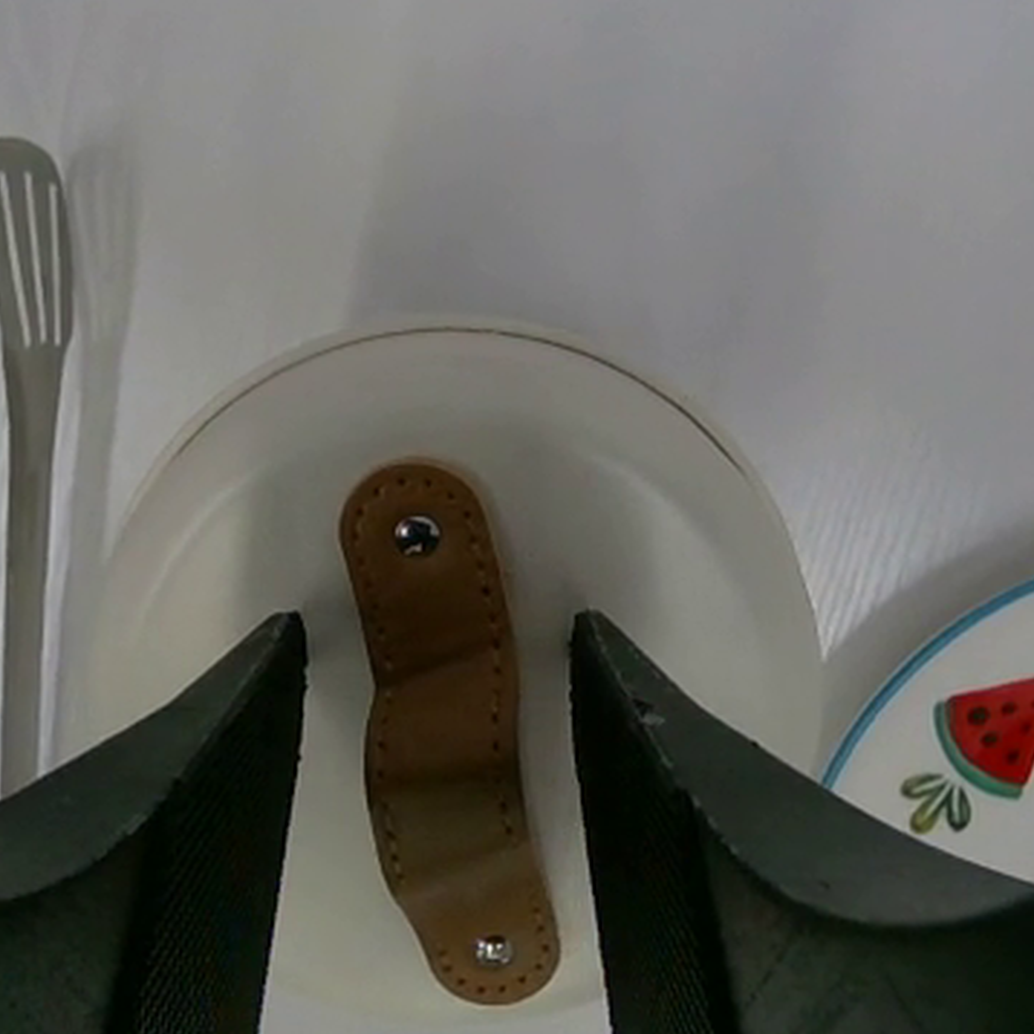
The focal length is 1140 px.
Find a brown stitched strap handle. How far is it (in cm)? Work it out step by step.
Location: (443, 781)
Edges: (369, 746), (514, 724)
Size in pixels = √((514 - 369)² + (746 - 724)²) = 147 px
Actual size ≈ 1.9 cm
Depth = focal length · actual size / size in pixels = 1140 · 1.9 / 147 = 14.7 cm
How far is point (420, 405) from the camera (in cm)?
14.4
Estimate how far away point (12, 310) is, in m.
0.320
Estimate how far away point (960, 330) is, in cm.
30.5
